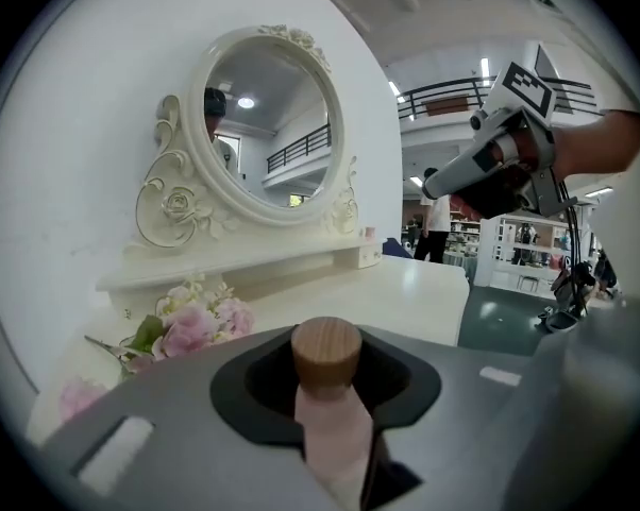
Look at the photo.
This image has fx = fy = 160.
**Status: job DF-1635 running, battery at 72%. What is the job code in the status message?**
DF-1635

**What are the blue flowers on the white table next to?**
The flowers there are pink and cream, not blue.

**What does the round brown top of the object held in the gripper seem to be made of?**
Wood

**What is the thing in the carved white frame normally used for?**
It is used for looking at your own reflection.

**Report the point-to-point distance between the spot at pixel 237,259 and the spot seen at 326,356. In cm, please. Tell me briefly.**
Just about 22.2 cm.

